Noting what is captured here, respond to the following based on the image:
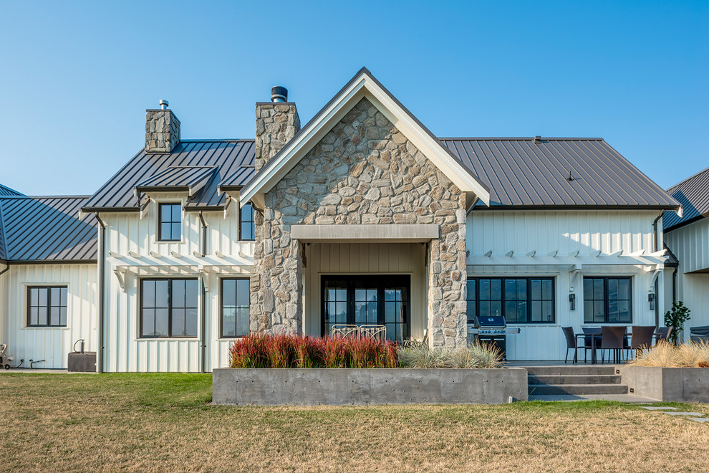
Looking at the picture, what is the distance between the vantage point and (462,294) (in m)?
10.8

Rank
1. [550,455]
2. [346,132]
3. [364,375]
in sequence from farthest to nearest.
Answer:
[346,132] → [364,375] → [550,455]

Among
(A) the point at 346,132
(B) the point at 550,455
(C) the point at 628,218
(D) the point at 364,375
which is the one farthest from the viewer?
(C) the point at 628,218

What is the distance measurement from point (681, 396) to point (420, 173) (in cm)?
584

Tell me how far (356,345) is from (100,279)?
842cm

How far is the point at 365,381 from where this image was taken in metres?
9.40

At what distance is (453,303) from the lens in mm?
10859

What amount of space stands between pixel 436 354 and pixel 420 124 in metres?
4.15

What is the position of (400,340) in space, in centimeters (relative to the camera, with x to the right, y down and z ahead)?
(118, 264, 1501)

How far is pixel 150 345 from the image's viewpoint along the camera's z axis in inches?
594

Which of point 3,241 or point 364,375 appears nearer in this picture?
point 364,375

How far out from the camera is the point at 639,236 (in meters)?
14.5

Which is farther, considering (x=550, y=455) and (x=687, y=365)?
(x=687, y=365)

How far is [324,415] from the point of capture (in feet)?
27.5

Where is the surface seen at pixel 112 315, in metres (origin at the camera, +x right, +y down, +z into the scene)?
(-6.22, 2.04, 15.16)

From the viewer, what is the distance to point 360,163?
11133 mm

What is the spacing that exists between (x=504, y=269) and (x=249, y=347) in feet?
23.8

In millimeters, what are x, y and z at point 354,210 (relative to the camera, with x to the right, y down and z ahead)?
(7, -492, 11070)

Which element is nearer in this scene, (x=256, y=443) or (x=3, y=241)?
(x=256, y=443)

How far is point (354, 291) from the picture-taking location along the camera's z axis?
49.4 feet

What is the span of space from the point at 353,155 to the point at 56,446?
268 inches

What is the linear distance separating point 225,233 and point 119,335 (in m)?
3.77

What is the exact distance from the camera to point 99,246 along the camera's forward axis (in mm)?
15164
